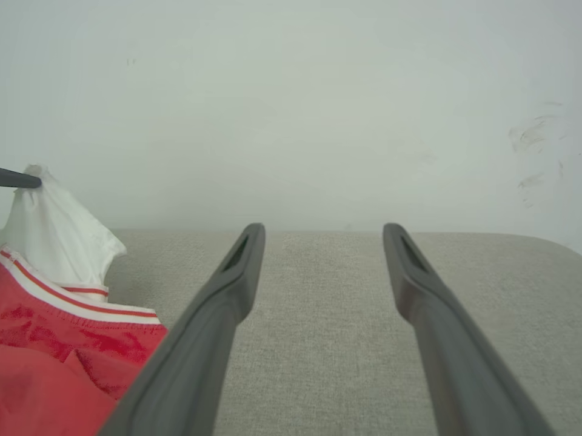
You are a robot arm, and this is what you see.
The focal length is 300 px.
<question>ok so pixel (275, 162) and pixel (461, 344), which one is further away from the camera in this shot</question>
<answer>Pixel (275, 162)</answer>
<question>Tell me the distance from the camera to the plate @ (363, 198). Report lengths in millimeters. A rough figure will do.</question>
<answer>Not visible</answer>
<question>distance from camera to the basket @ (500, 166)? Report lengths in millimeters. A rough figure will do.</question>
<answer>No basket in this image</answer>
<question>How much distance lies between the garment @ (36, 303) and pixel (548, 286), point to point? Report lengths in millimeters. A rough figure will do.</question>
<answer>~499 mm</answer>
